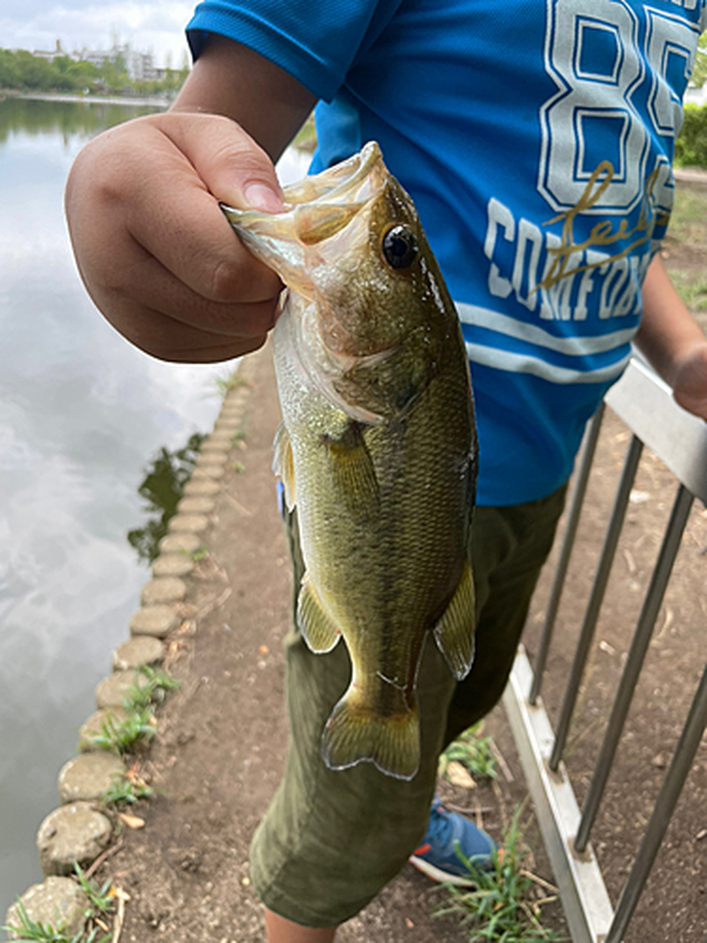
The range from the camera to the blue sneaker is 130.4 cm.
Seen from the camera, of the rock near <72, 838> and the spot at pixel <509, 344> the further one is the rock near <72, 838>.
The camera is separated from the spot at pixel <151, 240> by 64.6 cm.
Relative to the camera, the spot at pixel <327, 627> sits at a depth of 76.6 cm.
